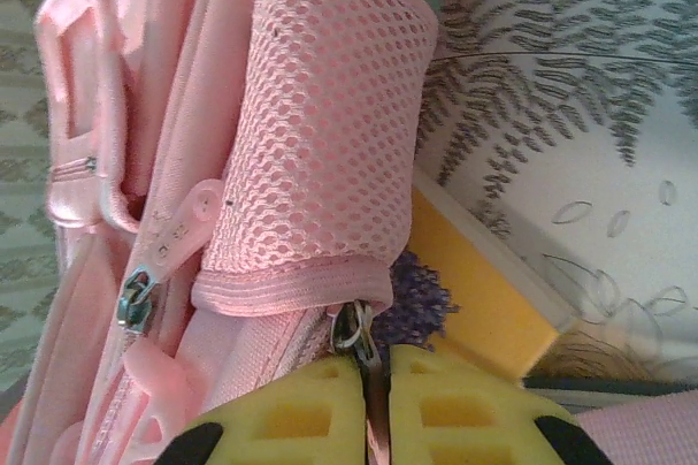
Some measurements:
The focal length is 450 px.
(1) Should you shift left or right to be lined up with the yellow book at x=489, y=295?
Solution: right
(2) Robot self-check: advance 3 cm in gripper direction; still short of the yellow book at x=489, y=295? Write 1 for yes and 0 for no.
Solution: 1
